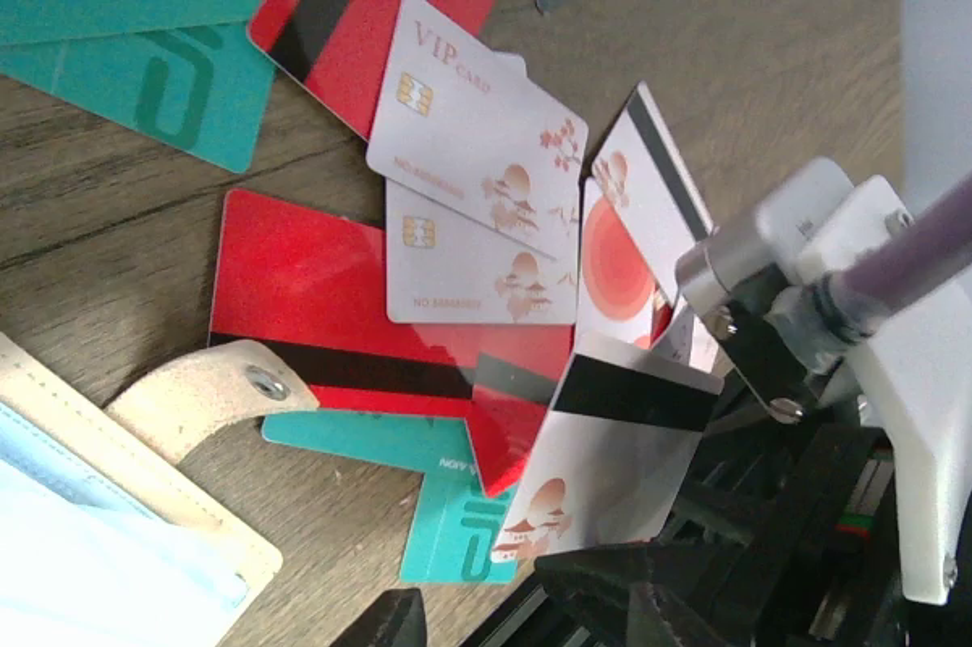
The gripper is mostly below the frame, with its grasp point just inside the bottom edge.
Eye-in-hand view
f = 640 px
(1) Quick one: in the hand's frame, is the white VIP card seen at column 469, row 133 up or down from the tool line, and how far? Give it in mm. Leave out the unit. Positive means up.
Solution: 62
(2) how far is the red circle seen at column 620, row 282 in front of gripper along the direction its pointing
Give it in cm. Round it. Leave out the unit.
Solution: 19
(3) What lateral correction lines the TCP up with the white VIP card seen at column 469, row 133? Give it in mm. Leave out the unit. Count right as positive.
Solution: -18
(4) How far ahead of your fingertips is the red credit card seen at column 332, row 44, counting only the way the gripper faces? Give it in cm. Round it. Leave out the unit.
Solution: 12
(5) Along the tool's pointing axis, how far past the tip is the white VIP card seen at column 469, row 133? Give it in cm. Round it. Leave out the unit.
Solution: 15
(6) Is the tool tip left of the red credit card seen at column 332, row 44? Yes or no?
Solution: no
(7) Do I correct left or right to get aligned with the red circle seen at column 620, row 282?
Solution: right
